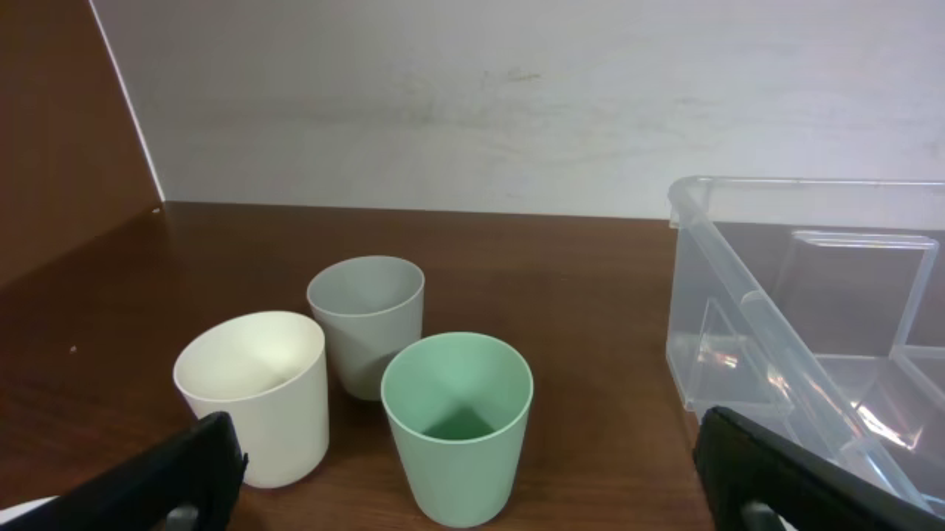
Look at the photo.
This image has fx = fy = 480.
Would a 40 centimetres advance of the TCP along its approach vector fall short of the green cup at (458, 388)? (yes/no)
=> no
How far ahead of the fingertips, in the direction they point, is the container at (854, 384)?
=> around 19.2 centimetres
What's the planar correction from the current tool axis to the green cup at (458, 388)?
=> left 0.9 centimetres, then down 12.0 centimetres
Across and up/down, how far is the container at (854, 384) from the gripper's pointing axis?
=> right 26.6 centimetres, then down 14.8 centimetres
